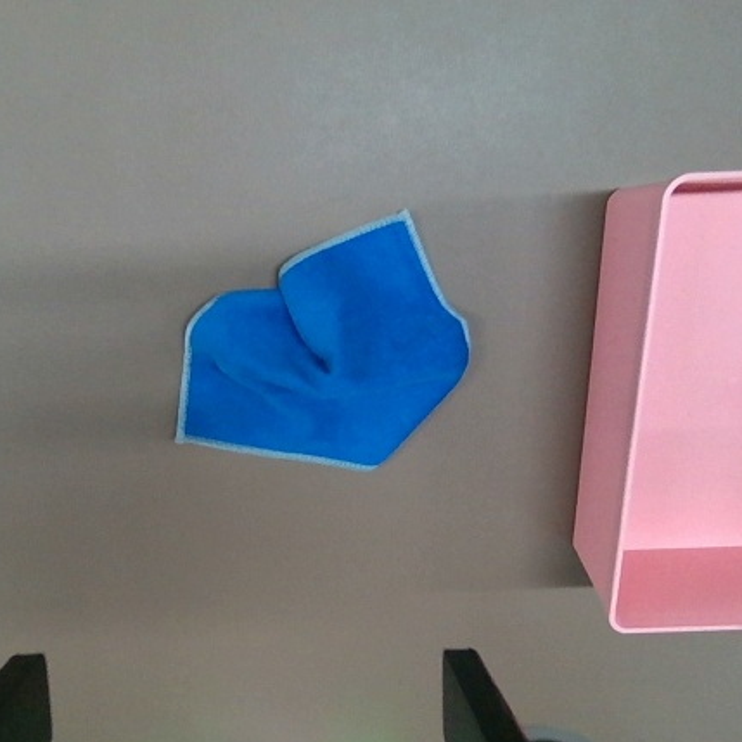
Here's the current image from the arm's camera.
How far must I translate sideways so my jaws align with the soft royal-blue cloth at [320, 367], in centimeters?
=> 3.5cm to the right
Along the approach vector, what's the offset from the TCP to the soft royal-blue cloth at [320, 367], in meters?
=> 0.345m
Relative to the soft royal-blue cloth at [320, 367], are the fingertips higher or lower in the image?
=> lower
